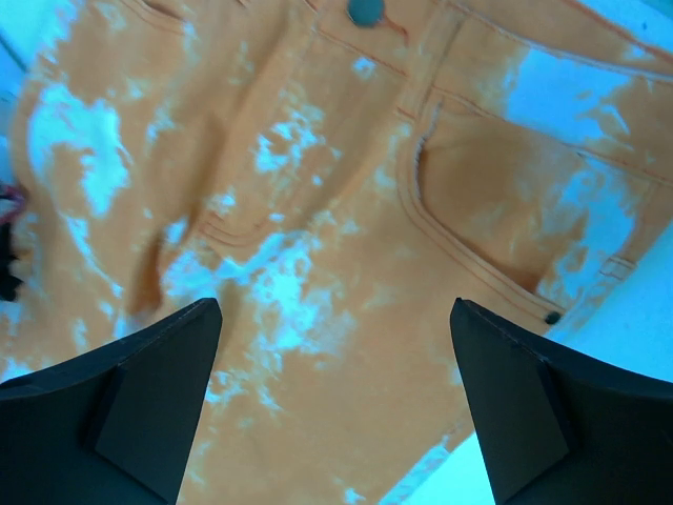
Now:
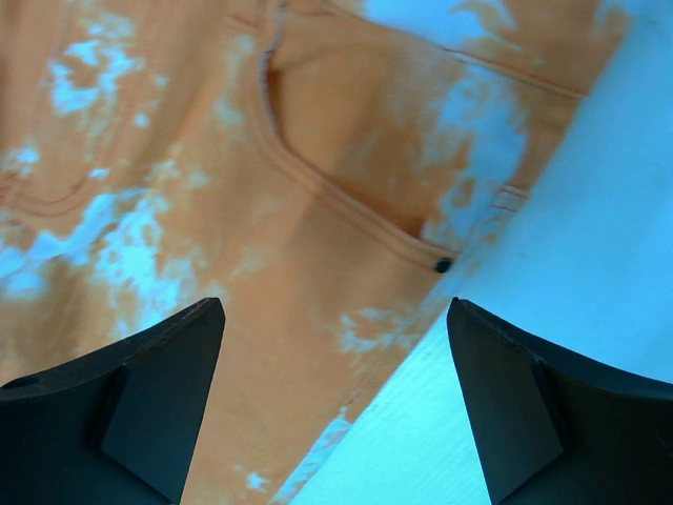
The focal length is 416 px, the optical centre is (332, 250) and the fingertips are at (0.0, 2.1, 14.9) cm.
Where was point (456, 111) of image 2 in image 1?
[575, 193]
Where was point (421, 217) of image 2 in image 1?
[536, 276]
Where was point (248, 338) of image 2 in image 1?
[368, 363]
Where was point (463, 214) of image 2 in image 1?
[574, 277]
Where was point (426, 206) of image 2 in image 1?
[542, 268]
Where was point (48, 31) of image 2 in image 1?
[262, 115]
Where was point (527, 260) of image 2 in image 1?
[633, 323]
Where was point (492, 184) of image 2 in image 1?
[602, 254]
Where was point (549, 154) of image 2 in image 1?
[655, 234]
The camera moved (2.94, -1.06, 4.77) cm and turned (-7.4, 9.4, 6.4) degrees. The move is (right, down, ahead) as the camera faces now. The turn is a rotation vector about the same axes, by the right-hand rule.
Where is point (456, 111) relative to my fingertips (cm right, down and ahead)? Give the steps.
In image 1: (575, 193)
Lens distortion: small, but the parallax is too slight for a reliable depth
Estimated depth ≈ 15.5 cm
Right of the camera = (x - centre x) * depth / focal length = (456 - 332) * 15.5 / 416 = 4.6 cm
Down from the camera = (y - centre y) * depth / focal length = (111 - 250) * 15.5 / 416 = -5.2 cm
Offset = (right, down, depth) - fingertips = (4.6, -5.2, 15.5) - (0.0, 2.1, 14.9) = (4.6, -7.3, 0.6) cm
Between the fingers? no
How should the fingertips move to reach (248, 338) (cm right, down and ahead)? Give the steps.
In image 1: (368, 363)
Lens distortion: small
Corrected for the turn = (368, 363) rotated by (7.4, -9.4, -6.4) degrees = (309, 306)
Parallax in x = 309 - 248 = 61 px
Pixels from centre = 309 - 332 = -23 px
Depth = (focal length * move right - pixels from centre * move ahead) / parallax = (416 * 2.94 - (-23) * 4.77) / 61 = (1223.04 - (-109.71)) / 61 = 1332.75 / 61 = 21.8 cm
Right of the camera = (x - centre x) * depth / focal length = (248 - 332) * 21.8 / 416 = -4.4 cm
Down from the camera = (y - centre y) * depth / focal length = (338 - 250) * 21.8 / 416 = 4.6 cm
Offset = (right, down, depth) - fingertips = (-4.4, 4.6, 21.8) - (0.0, 2.1, 14.9) = (-4.4, 2.5, 6.9) cm
Between the fingers? no
